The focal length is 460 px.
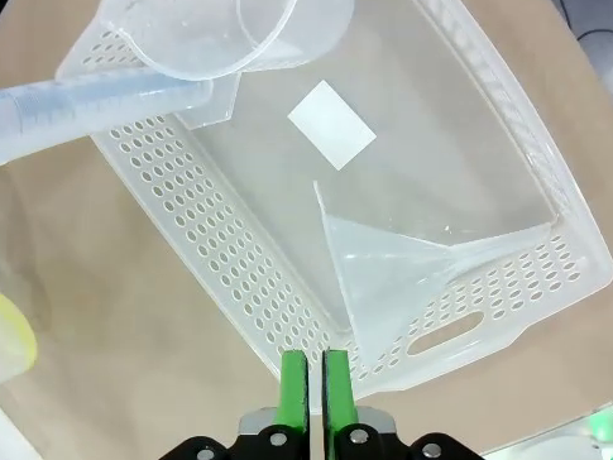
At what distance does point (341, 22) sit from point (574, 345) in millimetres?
277

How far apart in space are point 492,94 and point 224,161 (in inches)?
7.58

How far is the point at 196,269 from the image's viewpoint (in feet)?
0.912

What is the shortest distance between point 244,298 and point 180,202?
77 millimetres

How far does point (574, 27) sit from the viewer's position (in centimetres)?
89.1

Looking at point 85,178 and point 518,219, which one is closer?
point 518,219

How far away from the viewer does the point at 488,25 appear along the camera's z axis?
0.246 meters

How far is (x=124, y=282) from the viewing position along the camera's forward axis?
0.408m

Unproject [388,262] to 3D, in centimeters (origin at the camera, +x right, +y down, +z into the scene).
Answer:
(5.7, 2.2, 31.4)

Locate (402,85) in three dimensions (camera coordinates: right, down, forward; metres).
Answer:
(0.060, -0.092, 0.276)

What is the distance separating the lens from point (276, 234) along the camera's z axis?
0.340m

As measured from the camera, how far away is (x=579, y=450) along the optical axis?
430 mm

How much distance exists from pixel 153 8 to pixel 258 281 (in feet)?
0.643

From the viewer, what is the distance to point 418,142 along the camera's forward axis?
28.5 cm

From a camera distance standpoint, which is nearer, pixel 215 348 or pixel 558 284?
pixel 558 284

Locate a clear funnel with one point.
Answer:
[384,267]

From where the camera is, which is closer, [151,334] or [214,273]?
[214,273]

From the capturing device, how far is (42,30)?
0.341 meters
